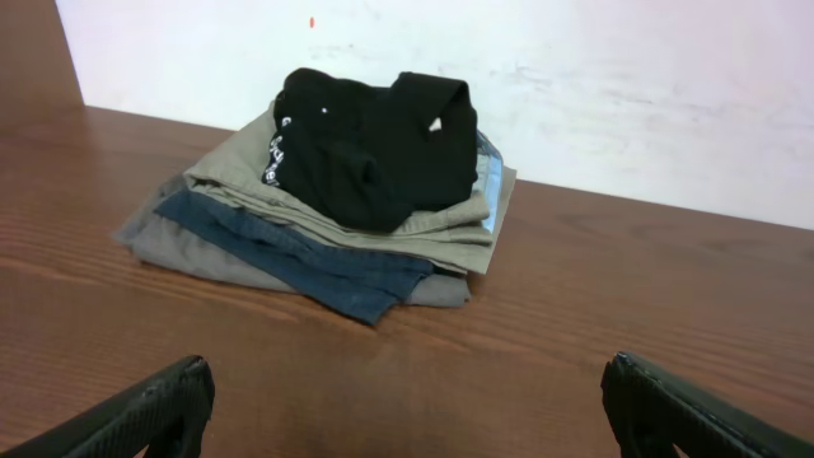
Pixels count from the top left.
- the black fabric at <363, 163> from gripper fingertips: 25.9 cm
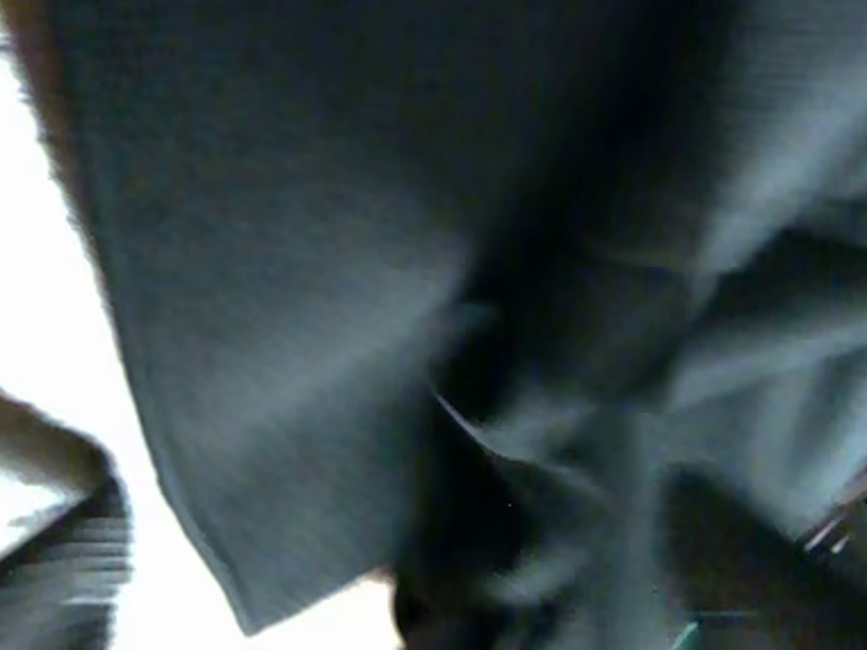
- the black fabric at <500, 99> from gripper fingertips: 5.2 cm
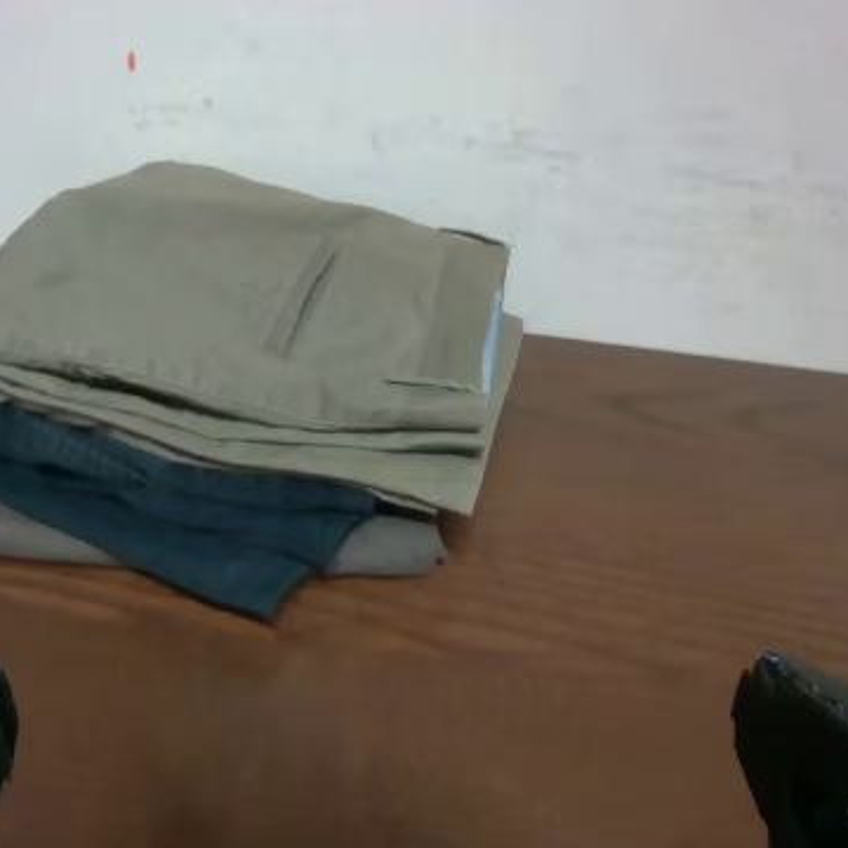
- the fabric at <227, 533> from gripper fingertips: 24.9 cm
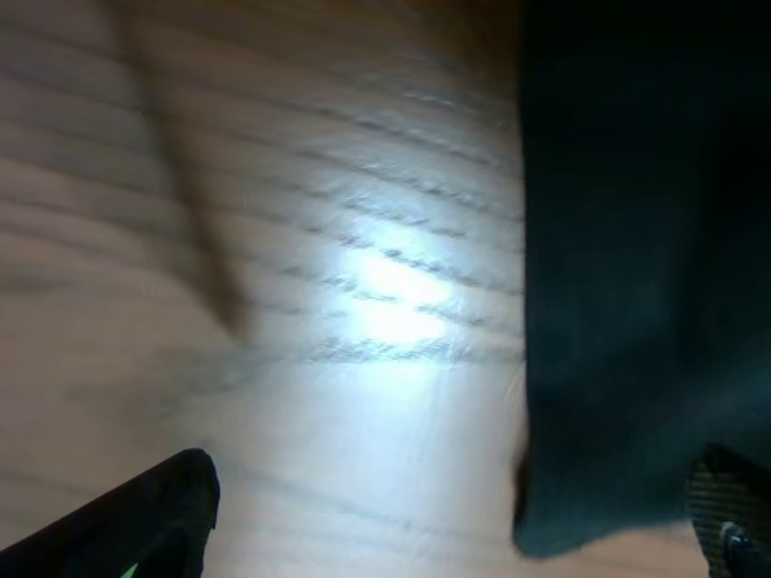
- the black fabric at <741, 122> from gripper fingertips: 8.0 cm
